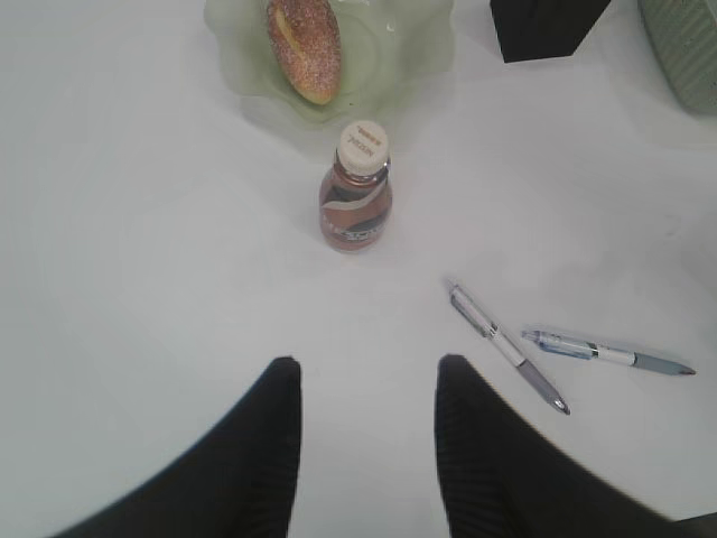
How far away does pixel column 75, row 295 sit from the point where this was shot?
The camera is 46.3 cm from pixel column 75, row 295.
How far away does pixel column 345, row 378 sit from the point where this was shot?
The camera is 45.8 cm from pixel column 345, row 378.
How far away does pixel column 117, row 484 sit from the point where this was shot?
The camera is 42.8 cm from pixel column 117, row 484.
